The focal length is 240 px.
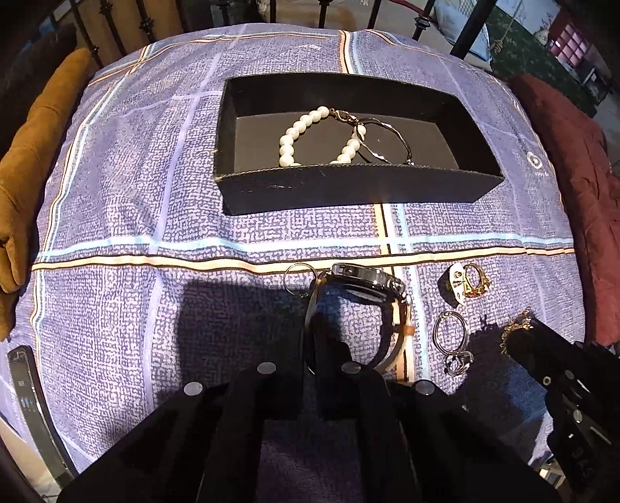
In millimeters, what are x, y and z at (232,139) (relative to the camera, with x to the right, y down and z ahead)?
(-55, -86, 147)

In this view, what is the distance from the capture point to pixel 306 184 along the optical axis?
0.121 meters

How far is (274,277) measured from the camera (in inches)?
5.17

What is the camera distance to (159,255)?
4.89 inches

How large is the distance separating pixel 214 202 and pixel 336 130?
107 millimetres

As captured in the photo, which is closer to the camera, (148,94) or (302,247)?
(302,247)

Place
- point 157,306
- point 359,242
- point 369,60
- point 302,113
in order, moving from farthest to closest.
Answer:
point 369,60, point 302,113, point 359,242, point 157,306

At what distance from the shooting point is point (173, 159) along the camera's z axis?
0.474 ft

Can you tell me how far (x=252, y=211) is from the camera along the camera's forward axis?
13.9 centimetres

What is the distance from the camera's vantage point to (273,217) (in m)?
0.143

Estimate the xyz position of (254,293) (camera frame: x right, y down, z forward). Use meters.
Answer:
(-0.030, 0.018, 0.127)

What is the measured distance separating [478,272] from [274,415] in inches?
6.43

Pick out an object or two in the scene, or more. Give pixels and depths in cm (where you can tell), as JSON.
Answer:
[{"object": "black box", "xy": [348, 186], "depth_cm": 12.8}, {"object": "silver hoop", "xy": [449, 332]}, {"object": "gold ring", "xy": [474, 281]}, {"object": "cloth", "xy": [128, 186], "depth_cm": 13.4}, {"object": "thin silver bangle", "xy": [383, 136]}, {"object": "silver watch", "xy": [364, 282], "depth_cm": 11.2}]

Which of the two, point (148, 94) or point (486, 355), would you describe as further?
point (148, 94)

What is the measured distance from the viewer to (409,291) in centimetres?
13.8

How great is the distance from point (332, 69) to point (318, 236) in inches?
7.75

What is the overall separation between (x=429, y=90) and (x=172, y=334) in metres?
0.260

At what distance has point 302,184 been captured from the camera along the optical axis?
121 mm
